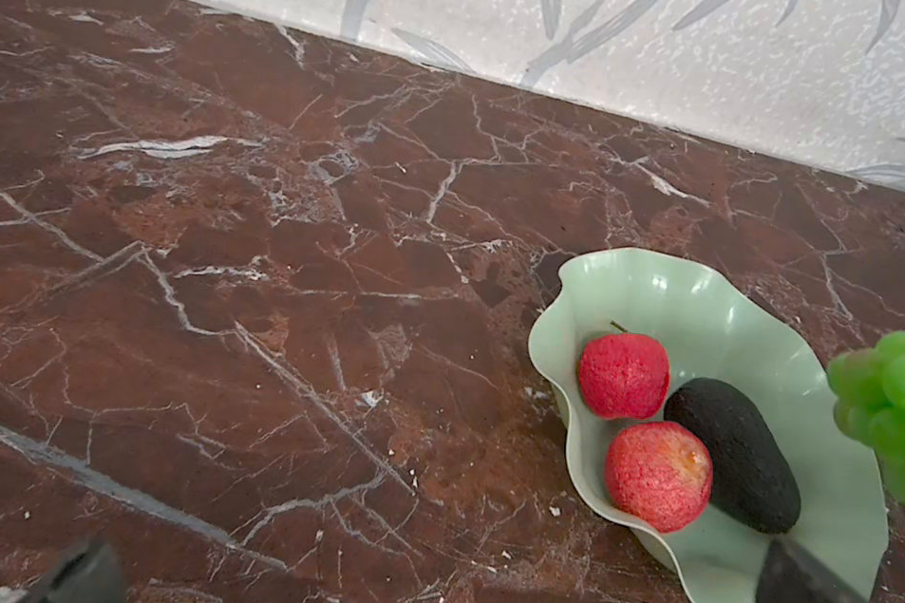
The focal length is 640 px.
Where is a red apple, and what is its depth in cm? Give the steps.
Position in the image: (661, 471)
Endpoints: (634, 516), (685, 428)
Size in the image = √((685 - 634)² + (516 - 428)²) = 102 px
Physical size ≈ 5.5 cm
Depth = focal length × physical size / size in the image = 640 × 5.5 / 102 = 34.5 cm
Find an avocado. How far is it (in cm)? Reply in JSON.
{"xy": [756, 487], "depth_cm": 37.7}
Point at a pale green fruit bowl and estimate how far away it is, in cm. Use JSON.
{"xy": [667, 297], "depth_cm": 46.5}
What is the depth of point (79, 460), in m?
0.309
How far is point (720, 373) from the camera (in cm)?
46.5
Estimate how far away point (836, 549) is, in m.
0.367
